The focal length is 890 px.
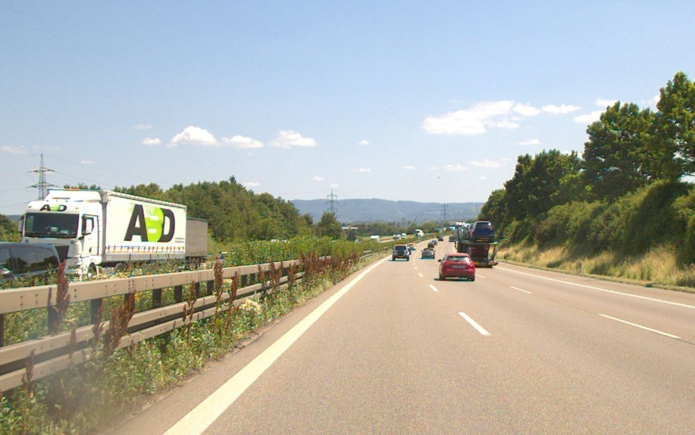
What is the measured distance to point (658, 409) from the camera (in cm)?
877

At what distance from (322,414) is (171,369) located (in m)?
3.12

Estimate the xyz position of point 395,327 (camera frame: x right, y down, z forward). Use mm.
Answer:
(990, 2162, 18203)

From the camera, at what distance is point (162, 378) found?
10.0m

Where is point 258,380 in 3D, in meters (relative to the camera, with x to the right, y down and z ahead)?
(-1.07, 1.87, 10.72)

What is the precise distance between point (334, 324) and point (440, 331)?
266 centimetres

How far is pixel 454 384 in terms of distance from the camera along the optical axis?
10.5m

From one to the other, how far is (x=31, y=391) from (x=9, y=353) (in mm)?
844

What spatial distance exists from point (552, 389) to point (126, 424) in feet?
15.7

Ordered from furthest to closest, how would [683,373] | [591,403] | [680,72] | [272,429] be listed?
[680,72] → [683,373] → [591,403] → [272,429]

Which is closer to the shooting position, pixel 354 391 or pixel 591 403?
pixel 591 403

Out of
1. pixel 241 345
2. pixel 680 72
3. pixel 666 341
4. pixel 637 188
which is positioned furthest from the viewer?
pixel 637 188

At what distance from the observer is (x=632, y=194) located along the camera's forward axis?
76687 mm

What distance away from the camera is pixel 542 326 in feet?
61.8

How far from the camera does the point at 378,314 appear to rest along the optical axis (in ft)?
71.8

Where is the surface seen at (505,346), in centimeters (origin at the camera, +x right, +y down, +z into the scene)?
(266, 206, 1477)

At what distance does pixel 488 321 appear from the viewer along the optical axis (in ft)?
64.4

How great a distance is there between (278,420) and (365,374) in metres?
3.18

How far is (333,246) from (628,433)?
132 feet

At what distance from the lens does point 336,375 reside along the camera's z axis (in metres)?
11.2

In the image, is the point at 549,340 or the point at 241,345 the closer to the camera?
the point at 241,345

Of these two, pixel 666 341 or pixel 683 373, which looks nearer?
pixel 683 373

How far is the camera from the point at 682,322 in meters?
20.3
